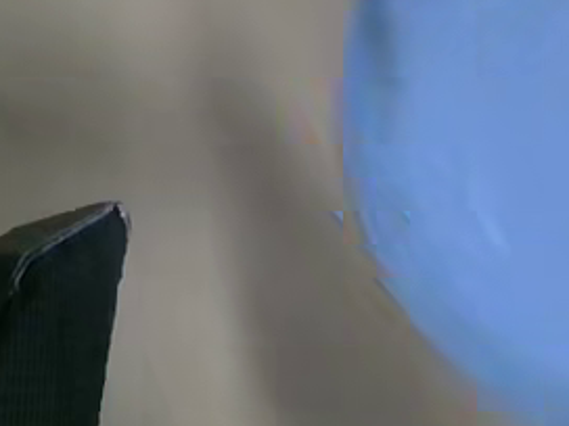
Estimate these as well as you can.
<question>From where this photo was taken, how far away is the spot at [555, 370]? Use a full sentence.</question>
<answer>Seen from the camera, the spot at [555, 370] lies at a depth of 22.1 centimetres.</answer>
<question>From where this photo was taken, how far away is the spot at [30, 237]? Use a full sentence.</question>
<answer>Seen from the camera, the spot at [30, 237] lies at a depth of 8.3 centimetres.</answer>
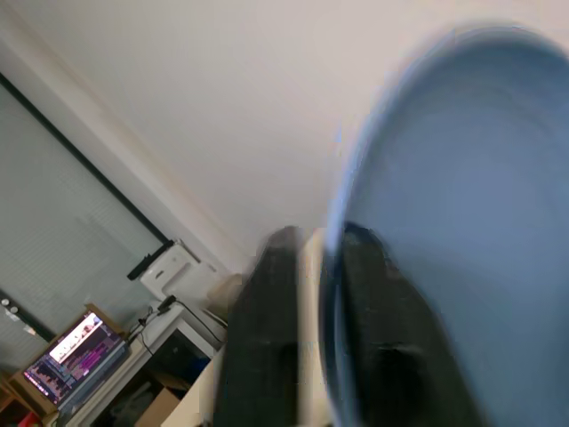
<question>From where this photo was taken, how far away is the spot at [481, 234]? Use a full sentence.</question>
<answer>Seen from the camera, the spot at [481, 234] lies at a depth of 13.2 centimetres.</answer>
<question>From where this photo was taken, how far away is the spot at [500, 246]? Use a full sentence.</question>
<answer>Seen from the camera, the spot at [500, 246] lies at a depth of 13.6 centimetres.</answer>
